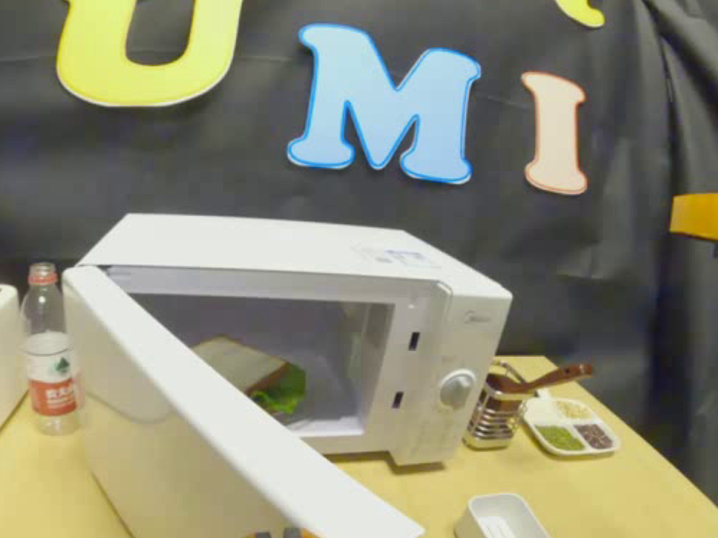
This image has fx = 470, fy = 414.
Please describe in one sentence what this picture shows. The picture shows a white microwave with its door open and a sandwich-like item inside, standing on a light-coloured table among a bottle, a metal holder and white dishes, in front of a dark backdrop decorated with colourful letters.
what's the real distance the white microwave at (x=341, y=276) to pixel (x=117, y=403)
Give it in millimeters. 253 mm
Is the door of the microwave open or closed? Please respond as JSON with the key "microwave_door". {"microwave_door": "open"}
Estimate how far from the lens the small metal holder at (x=495, y=413) is. Give it in millimeters. 601 mm
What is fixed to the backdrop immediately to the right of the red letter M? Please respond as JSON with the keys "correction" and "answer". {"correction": "The letter M is blue, not red.", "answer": "A pale letter I with a reddish outline is fixed to the right of the M."}
